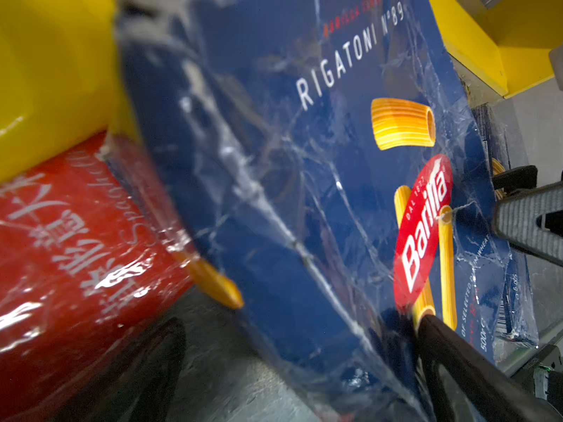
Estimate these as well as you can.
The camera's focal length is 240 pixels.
The range from the camera to the spot at pixel (349, 113) is 0.07 metres.
From the viewpoint of this photo, the spot at pixel (142, 314) is 0.10 metres away.
From where the picture was taken, the spot at pixel (532, 373) is about 0.26 metres away.
Of the spot at pixel (364, 296) and the spot at pixel (517, 89), the one farther from the camera is the spot at pixel (517, 89).
The spot at pixel (490, 55) appears at a camera distance of 0.41 metres.
